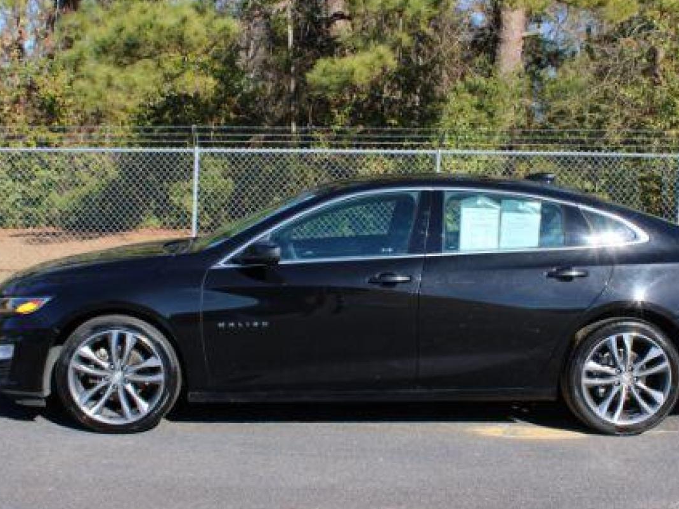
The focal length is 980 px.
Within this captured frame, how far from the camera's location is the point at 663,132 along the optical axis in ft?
49.5

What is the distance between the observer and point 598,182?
1482cm

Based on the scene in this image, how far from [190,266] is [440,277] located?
1473mm

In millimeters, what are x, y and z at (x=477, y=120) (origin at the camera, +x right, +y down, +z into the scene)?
(2198, -2148, 15625)

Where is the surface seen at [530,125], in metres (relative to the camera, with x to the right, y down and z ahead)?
(3.16, -2.14, 16.15)

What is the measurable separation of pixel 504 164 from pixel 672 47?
12.9 ft

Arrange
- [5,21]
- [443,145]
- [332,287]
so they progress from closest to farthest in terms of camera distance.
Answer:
1. [332,287]
2. [443,145]
3. [5,21]

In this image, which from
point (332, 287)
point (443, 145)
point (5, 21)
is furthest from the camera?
point (5, 21)

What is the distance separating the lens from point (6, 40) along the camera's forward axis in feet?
65.6

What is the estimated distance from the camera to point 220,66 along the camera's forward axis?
17675 mm

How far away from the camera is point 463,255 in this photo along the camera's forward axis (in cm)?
583

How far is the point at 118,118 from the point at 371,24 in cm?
542

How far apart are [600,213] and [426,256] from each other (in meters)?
1.12

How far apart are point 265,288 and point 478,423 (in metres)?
1.61

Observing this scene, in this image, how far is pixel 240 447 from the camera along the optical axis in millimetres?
5651

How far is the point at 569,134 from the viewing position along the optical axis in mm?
15741

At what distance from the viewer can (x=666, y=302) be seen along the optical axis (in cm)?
575

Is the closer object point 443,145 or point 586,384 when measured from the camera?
point 586,384

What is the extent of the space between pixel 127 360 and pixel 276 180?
10837mm

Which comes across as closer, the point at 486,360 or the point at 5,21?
the point at 486,360

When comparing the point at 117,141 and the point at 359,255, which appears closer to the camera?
the point at 359,255

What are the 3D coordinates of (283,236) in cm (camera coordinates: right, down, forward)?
(-34, -11, 596)

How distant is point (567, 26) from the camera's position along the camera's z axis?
18874 millimetres
